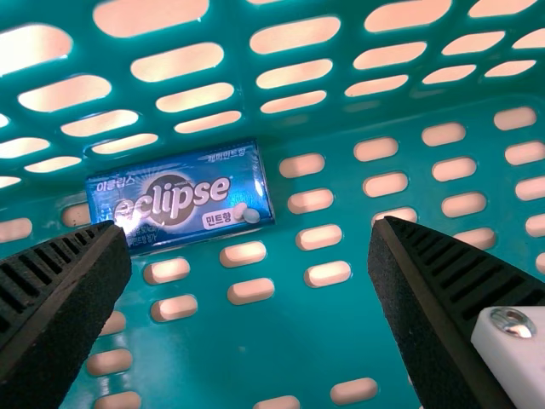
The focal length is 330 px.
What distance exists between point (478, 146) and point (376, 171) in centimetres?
5.2

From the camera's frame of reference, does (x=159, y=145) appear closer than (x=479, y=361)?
No

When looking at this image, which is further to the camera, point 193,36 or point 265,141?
point 265,141

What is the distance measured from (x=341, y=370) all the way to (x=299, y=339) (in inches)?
0.97

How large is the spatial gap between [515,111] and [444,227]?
0.069m

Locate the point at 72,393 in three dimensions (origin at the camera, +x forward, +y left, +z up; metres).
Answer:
(0.155, 0.094, -0.092)

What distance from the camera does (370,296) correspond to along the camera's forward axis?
15.7 centimetres

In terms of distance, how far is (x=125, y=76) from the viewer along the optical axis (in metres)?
0.094

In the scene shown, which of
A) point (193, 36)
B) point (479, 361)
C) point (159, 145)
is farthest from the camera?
point (159, 145)

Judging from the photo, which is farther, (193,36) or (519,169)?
(519,169)

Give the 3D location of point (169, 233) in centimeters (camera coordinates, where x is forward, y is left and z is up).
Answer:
(13.8, 4.3, -1.4)

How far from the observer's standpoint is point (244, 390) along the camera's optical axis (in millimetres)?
155

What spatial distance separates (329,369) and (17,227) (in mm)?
166

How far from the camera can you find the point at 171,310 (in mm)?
157

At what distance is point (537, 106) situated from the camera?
6.46 inches

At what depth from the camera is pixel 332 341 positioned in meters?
0.156

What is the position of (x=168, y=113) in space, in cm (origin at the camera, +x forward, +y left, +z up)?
(11.5, 3.6, 3.0)

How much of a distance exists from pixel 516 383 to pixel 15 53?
0.401ft

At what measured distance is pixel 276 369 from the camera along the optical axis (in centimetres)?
15.5

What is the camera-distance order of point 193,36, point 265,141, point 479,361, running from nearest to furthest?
1. point 479,361
2. point 193,36
3. point 265,141

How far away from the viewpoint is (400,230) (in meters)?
0.106

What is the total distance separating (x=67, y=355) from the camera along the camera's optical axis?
0.079 meters

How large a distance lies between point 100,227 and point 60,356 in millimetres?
44
